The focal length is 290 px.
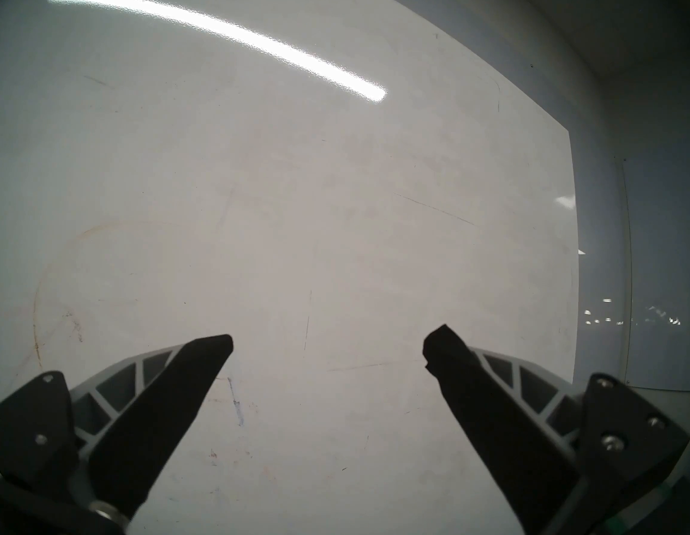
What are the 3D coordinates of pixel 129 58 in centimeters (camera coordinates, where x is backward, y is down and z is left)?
(-18.7, -16.9, 17.2)

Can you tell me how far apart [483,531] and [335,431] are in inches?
11.68

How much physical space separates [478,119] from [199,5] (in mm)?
337

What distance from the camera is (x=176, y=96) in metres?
0.204

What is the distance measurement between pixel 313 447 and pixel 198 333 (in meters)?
0.135

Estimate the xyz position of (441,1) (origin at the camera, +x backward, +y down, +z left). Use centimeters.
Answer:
(-81.3, -86.7, -32.6)

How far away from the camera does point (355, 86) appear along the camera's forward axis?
0.913ft

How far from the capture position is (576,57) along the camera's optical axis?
1299 mm

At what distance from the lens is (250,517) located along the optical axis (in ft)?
0.675

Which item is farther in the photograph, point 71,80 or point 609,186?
point 609,186

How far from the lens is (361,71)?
283 mm

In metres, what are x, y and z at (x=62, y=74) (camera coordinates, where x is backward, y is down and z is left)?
(-0.162, -0.151, 0.219)

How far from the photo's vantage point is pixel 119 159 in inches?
7.26

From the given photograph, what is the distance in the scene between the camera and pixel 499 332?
1.127 ft

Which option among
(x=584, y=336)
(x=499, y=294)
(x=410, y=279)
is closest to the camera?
(x=410, y=279)

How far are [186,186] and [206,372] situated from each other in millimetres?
168

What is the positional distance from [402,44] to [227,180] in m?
0.267

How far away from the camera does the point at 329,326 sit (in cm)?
24.9

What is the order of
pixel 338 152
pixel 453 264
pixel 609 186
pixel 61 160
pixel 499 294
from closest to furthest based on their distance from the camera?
pixel 61 160 < pixel 338 152 < pixel 453 264 < pixel 499 294 < pixel 609 186

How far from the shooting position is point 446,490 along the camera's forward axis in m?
0.297

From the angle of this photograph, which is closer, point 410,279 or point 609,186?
point 410,279

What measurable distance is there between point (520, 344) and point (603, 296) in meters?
1.115

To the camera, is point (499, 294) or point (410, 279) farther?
point (499, 294)
